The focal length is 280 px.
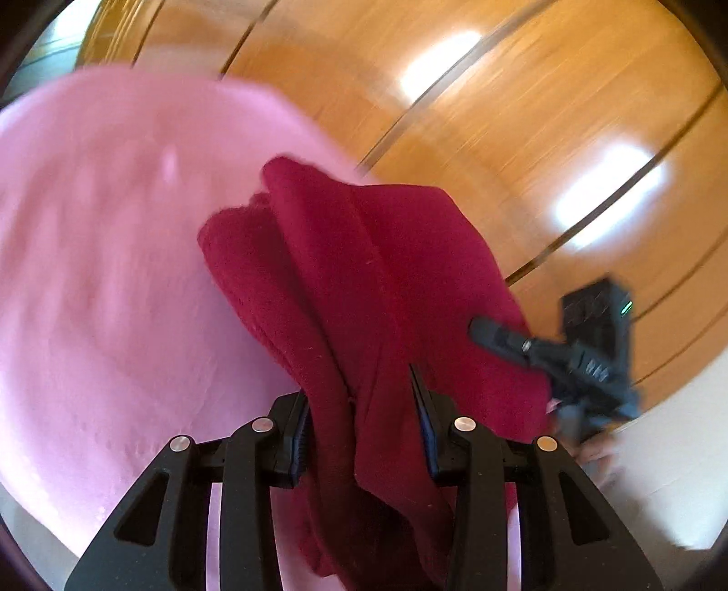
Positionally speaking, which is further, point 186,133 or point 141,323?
point 186,133

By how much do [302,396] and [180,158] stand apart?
0.818 ft

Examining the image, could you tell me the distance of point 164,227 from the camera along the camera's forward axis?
15.8cm

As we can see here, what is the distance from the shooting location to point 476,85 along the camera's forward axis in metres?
0.37

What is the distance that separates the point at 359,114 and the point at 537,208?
0.40 m

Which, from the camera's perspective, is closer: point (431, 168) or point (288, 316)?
point (288, 316)

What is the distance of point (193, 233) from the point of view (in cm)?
17.5

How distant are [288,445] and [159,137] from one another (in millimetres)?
302

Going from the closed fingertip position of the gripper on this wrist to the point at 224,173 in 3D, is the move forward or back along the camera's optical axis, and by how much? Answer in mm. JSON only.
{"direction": "forward", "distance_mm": 100}

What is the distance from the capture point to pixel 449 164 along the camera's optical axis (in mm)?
485

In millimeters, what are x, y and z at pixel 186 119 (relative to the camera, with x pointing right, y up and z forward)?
(-215, 224, 235)

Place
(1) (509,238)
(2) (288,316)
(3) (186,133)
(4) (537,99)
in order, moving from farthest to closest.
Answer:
(1) (509,238) > (4) (537,99) > (3) (186,133) > (2) (288,316)

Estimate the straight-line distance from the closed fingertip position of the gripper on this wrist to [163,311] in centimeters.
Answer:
12.1

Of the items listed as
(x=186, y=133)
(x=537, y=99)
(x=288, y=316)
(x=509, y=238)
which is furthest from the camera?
(x=509, y=238)

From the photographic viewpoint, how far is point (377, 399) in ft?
0.33

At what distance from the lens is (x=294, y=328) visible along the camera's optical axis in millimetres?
110

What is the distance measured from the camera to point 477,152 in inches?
17.89

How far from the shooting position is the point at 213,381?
0.449 feet

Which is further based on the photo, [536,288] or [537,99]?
[536,288]

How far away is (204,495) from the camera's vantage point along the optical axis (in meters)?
0.06

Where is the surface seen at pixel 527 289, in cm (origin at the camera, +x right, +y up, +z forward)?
(39.7, 3.8, 60.9)

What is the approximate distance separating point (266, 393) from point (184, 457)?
0.10 meters

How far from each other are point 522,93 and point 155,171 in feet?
1.95

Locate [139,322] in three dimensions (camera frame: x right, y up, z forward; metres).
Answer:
(-0.120, -0.009, 0.116)

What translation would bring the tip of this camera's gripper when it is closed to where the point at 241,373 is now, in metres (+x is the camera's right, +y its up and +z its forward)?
(-0.071, -0.005, 0.021)

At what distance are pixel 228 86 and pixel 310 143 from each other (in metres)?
0.22

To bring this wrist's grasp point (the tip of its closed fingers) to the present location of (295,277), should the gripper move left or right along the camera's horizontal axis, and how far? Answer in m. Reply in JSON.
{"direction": "left", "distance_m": 0.030}
